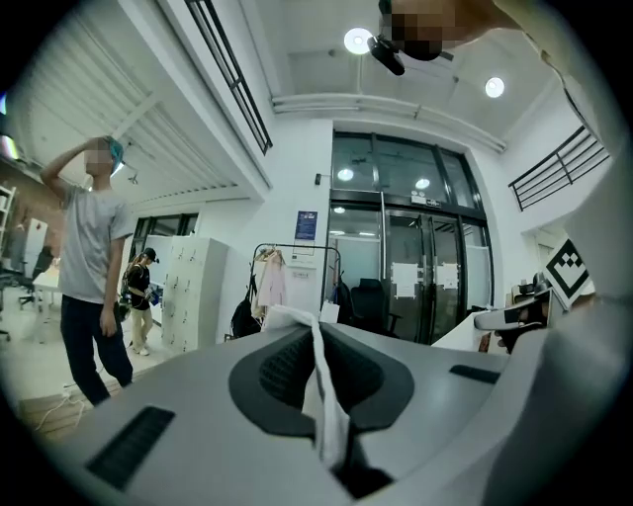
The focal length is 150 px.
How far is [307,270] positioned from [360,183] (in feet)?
6.90

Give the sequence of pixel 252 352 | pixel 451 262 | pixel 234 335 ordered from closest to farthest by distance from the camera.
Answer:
pixel 252 352
pixel 234 335
pixel 451 262

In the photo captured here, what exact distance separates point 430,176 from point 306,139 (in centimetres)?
295.7

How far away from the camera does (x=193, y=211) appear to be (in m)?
2.73

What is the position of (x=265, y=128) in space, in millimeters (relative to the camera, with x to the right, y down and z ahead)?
(-930, -2286, 2303)

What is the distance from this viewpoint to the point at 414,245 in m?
2.38

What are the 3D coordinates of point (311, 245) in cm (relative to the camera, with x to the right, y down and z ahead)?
(-5.5, -5.8, 214.7)

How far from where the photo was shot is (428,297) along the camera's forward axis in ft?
7.02

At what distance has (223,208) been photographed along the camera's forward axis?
8.100 ft

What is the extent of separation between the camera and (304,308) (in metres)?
1.99

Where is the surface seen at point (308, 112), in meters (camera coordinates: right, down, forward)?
(-0.158, -3.231, 2.776)

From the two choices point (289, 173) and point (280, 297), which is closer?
point (280, 297)

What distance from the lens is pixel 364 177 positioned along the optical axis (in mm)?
2895

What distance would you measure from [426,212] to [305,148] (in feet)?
8.74

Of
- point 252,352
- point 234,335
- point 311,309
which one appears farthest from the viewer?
point 311,309

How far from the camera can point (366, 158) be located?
3018 millimetres

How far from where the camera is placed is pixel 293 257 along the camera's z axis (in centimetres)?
213.0

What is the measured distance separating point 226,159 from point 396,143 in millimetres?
3867

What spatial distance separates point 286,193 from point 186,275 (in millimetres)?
2006

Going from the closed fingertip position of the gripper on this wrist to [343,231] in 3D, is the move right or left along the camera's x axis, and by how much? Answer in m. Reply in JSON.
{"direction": "right", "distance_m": 0.501}

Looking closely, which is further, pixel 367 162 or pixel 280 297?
pixel 367 162

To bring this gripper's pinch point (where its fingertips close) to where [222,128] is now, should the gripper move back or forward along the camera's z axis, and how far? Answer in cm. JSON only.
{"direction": "forward", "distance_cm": 103.2}

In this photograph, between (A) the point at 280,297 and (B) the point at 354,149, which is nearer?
(A) the point at 280,297

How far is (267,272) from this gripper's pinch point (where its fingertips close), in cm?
146.0

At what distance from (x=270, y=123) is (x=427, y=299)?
15.545 ft

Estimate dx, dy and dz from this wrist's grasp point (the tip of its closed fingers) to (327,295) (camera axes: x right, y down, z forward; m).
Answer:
(0.202, 0.684, 2.244)

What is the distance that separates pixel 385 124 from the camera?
8.794 feet
